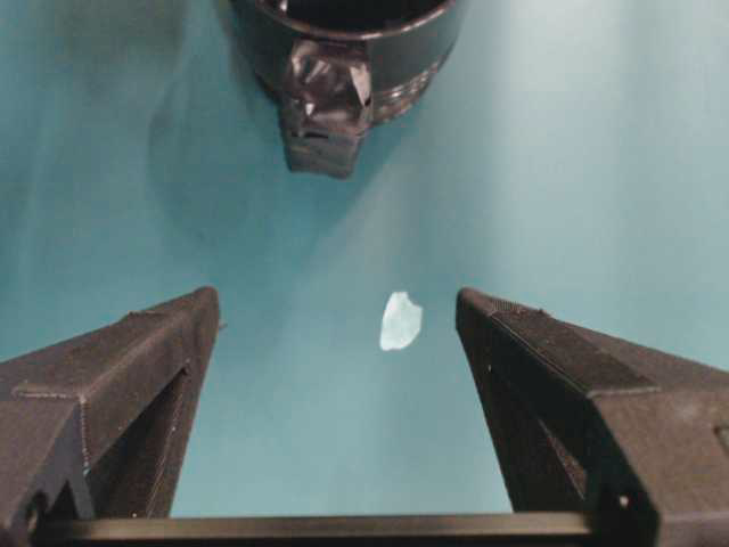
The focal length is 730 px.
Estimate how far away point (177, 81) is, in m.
0.241
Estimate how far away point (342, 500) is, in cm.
21.7
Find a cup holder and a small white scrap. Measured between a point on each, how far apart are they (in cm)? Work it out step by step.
Cup holder: at (343, 47), depth ~ 17.0 cm
Small white scrap: at (399, 320), depth ~ 22.9 cm
Gap across the image ~ 7.0 cm
Depth gap = 22.9 - 17.0 = 5.9 cm
Distance = sqrt(gap across the image**2 + depth gap**2) = sqrt(7.0**2 + 5.9**2) = 9.2 cm
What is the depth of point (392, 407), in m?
0.223
